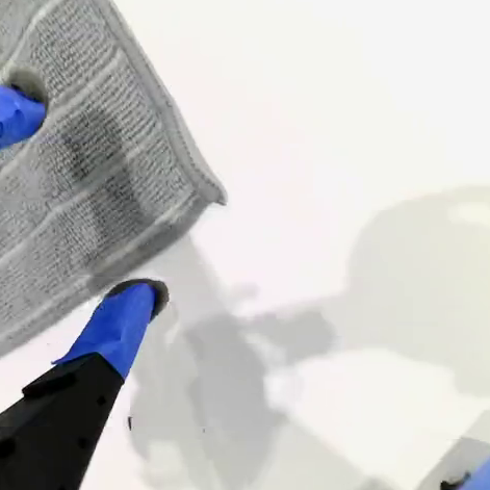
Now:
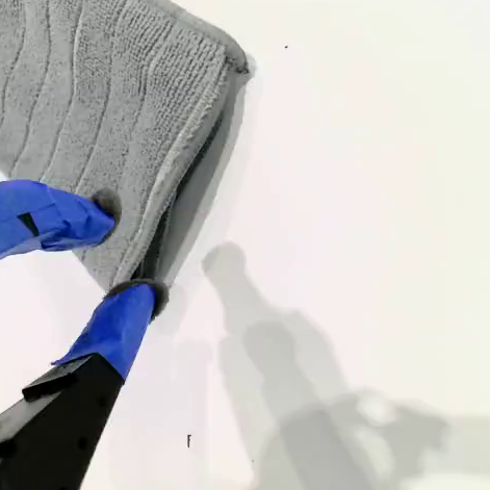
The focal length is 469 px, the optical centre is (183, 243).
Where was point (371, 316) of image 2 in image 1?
[308, 267]
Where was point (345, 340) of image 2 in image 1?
[283, 294]
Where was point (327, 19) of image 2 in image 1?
out of view
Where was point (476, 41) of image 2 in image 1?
out of view
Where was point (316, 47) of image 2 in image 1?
out of view
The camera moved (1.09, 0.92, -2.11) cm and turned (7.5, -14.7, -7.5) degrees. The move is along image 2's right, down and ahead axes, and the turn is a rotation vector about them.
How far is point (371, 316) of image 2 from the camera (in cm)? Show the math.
Match in image 1: (308, 267)
Lens distortion: small
Without the rotation = (308, 267) rotated by (-7.5, 14.7, 7.5) degrees = (444, 363)
Shift in x = 444 - 371 = 73 px
Pixels from centre = 444 - 183 = 261 px
Depth = (focal length × move right - pixels from centre × move ahead) / shift = (469 × 1.09 - 261 × (-2.11)) / 73 = (511.21 - (-550.71)) / 73 = 1061.92 / 73 = 14.5 cm
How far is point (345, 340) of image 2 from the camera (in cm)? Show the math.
Match in image 1: (283, 294)
Lens distortion: small
Without the rotation = (283, 294) rotated by (-7.5, 14.7, 7.5) degrees = (411, 388)
Shift in x = 411 - 345 = 66 px
Pixels from centre = 411 - 183 = 228 px
Depth = (focal length × move right - pixels from centre × move ahead) / shift = (469 × 1.09 - 228 × (-2.11)) / 66 = (511.21 - (-481.08)) / 66 = 992.29 / 66 = 15.0 cm
